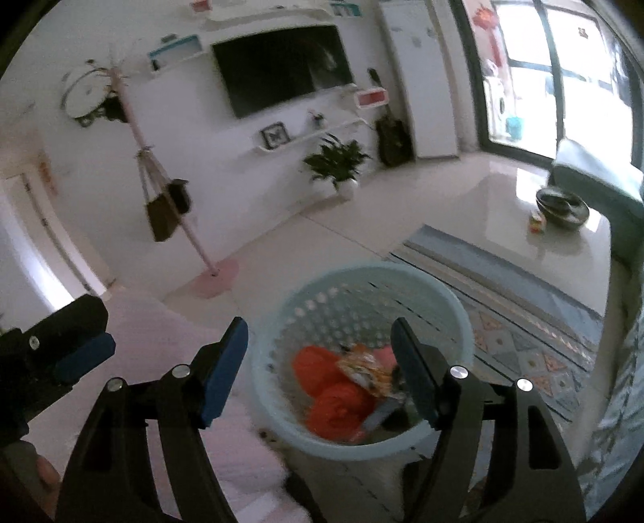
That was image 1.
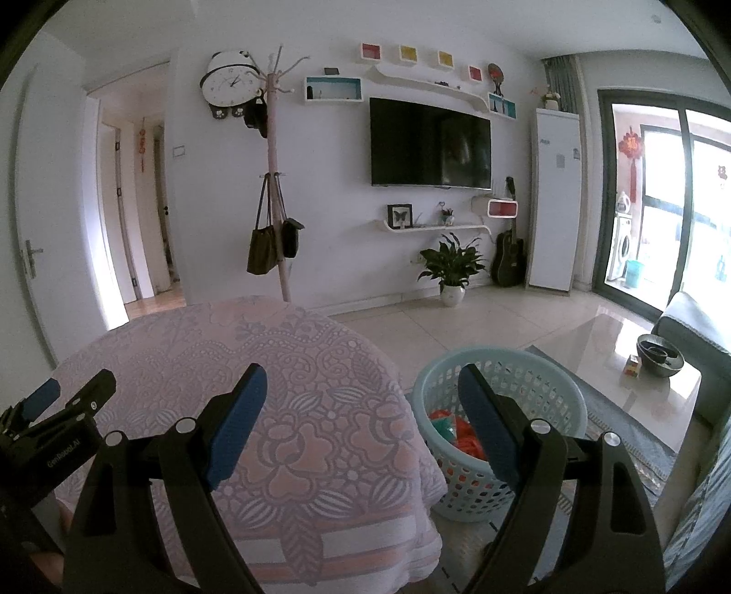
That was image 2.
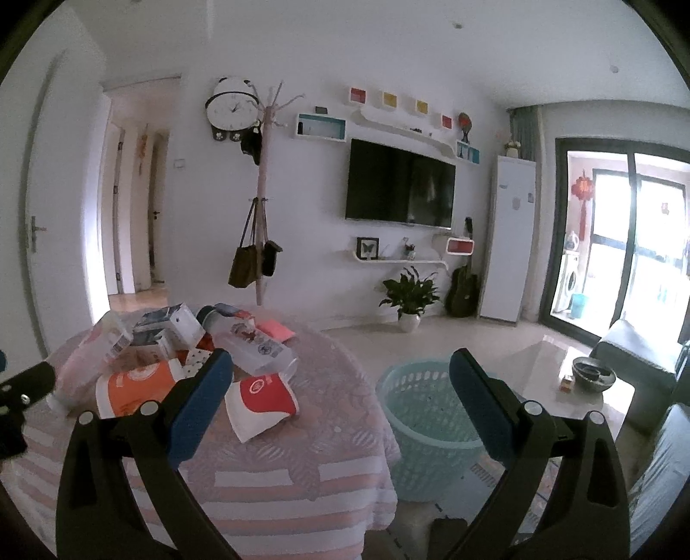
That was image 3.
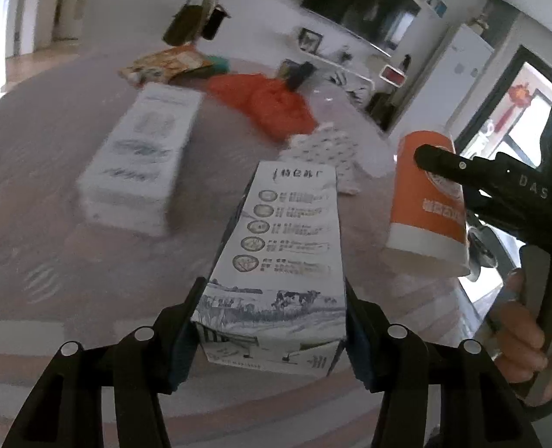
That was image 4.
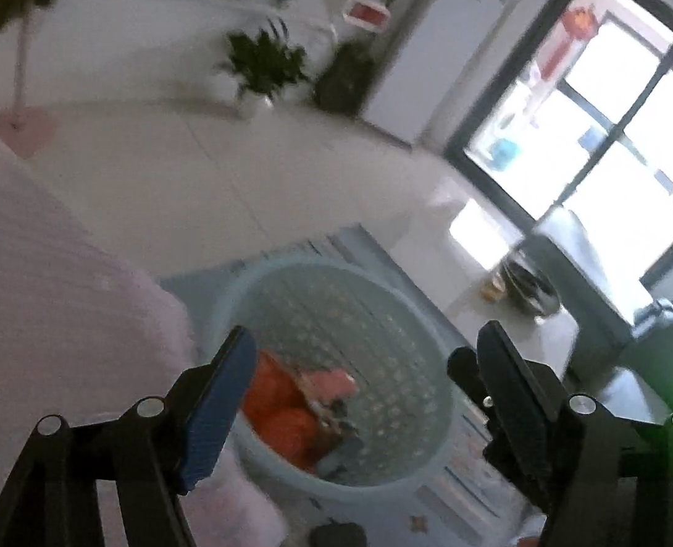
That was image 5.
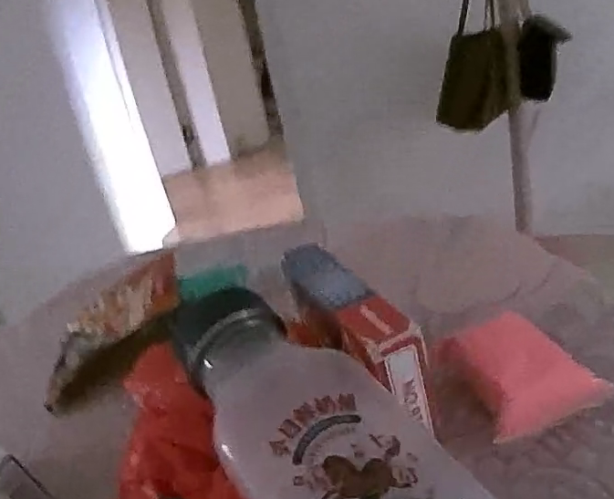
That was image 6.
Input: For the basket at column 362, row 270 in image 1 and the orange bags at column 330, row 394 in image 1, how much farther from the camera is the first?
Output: approximately 0.05 m
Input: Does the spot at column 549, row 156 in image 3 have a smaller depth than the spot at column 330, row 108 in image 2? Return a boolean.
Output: false
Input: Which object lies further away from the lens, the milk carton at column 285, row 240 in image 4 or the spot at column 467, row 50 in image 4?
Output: the spot at column 467, row 50 in image 4
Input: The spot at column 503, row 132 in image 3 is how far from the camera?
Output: approximately 2.37 m
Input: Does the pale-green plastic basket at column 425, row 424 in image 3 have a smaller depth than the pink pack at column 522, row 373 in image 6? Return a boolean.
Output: false
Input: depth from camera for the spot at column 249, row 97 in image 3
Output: approximately 1.45 m
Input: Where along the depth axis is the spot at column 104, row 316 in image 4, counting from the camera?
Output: approximately 0.11 m
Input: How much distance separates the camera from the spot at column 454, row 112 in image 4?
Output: approximately 2.13 m
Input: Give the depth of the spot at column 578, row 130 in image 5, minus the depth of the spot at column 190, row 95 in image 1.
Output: 1.52 m
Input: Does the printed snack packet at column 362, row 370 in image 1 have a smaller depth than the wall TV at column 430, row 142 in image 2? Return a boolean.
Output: true
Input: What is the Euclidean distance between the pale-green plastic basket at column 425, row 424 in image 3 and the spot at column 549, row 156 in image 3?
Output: approximately 3.11 m
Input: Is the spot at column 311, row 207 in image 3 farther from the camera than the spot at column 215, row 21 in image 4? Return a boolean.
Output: true
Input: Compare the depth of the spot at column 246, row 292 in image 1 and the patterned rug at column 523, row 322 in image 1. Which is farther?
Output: the spot at column 246, row 292 in image 1
